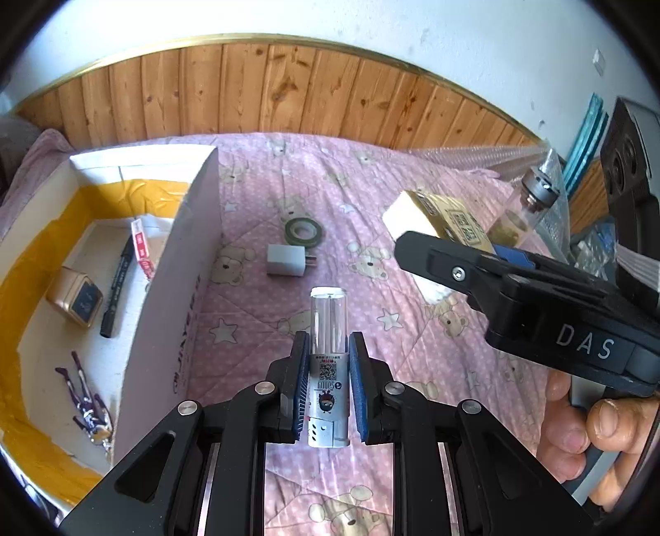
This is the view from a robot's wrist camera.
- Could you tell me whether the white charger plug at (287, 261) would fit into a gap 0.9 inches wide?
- no
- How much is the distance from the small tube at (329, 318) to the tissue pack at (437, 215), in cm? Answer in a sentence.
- The distance of the small tube at (329, 318) from the tissue pack at (437, 215) is about 7 centimetres.
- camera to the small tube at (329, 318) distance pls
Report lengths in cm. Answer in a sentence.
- The small tube at (329, 318) appears at a camera distance of 12 centimetres.
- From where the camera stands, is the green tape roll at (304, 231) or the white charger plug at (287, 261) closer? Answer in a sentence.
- Between the white charger plug at (287, 261) and the green tape roll at (304, 231), the nearer to the camera turns out to be the white charger plug.
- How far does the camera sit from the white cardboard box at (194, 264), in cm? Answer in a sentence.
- The white cardboard box at (194, 264) is at a depth of 19 centimetres.
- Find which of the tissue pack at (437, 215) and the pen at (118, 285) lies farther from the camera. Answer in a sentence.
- Between the tissue pack at (437, 215) and the pen at (118, 285), the more distant from the lens is the pen.
